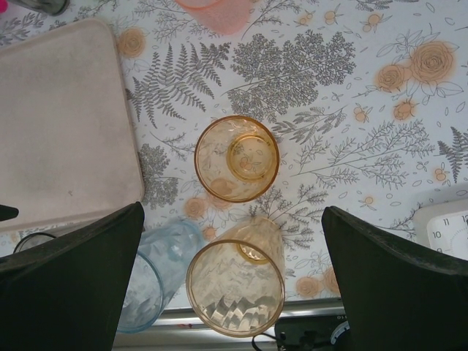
Q: How far forward, along the gripper's axis, is the small clock at [446, 227] from the tips of the jaws? Report lengths in millimeters. A rough figure will do.
A: ~66 mm
Q: Could you work out how far sideways the hand must move to line up with the small clock at [446, 227]? Report lengths in millimeters. A rough figure will do.
A: 217 mm right
